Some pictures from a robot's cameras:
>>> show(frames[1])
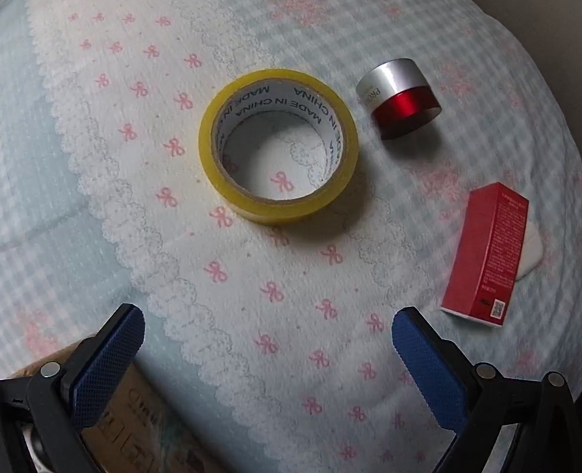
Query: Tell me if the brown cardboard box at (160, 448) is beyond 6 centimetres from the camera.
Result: Yep.
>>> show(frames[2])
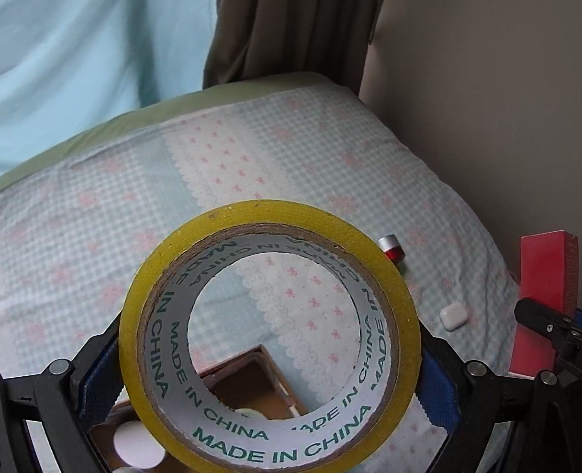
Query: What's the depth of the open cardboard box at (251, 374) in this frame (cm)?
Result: 38.9 centimetres.
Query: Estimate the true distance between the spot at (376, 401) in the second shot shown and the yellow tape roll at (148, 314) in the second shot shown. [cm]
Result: 7.9 centimetres.
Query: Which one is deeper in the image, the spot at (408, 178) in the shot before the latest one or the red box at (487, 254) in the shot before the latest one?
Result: The spot at (408, 178) in the shot before the latest one.
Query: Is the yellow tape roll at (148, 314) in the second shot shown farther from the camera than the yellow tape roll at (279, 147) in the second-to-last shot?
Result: Nope.
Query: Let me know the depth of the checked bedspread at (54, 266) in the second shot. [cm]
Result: 39.7 centimetres.
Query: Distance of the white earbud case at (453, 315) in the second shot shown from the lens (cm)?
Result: 46.4 centimetres.
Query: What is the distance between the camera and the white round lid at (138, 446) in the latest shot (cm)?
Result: 26.4 centimetres.
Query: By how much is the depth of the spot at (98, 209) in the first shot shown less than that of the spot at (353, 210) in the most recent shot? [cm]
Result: 37.4 centimetres.
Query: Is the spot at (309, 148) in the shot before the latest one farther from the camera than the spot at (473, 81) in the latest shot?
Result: Nope.
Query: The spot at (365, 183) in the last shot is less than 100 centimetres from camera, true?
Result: Yep.
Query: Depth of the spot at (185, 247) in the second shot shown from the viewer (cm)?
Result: 8.5 centimetres.
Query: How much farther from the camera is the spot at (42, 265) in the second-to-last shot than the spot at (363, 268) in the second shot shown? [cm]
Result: 8.4 centimetres.
